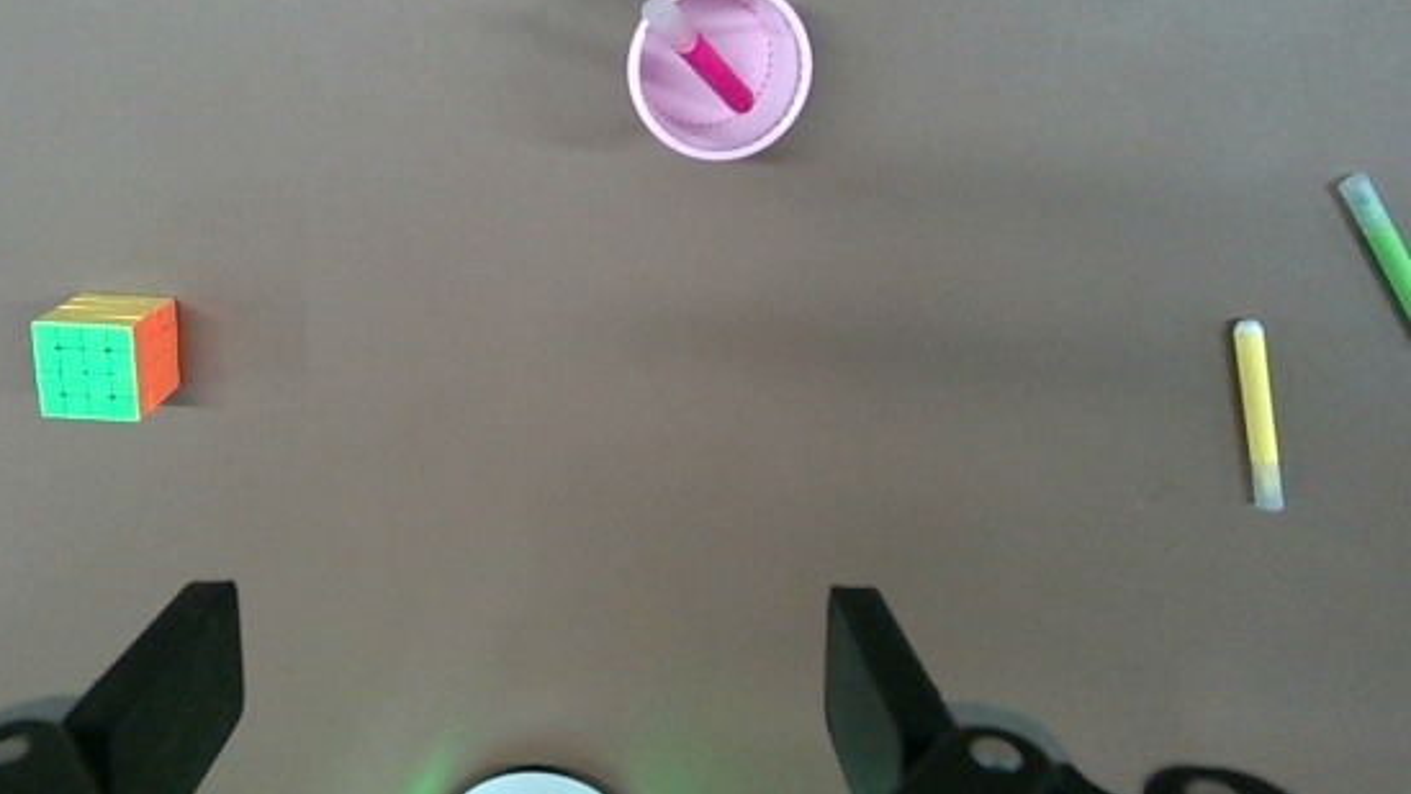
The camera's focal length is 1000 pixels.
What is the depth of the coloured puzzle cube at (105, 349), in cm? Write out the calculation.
Actual span ≈ 7.8 cm
Endpoints: (105, 294), (105, 420)
Span in the image = 420 - 294 = 126 px
Distance = focal length × actual span / span in the image = 1000 × 7.8 / 126 = 61.9 cm
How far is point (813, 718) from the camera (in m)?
0.693
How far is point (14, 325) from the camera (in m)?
0.626
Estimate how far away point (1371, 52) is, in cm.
57.4
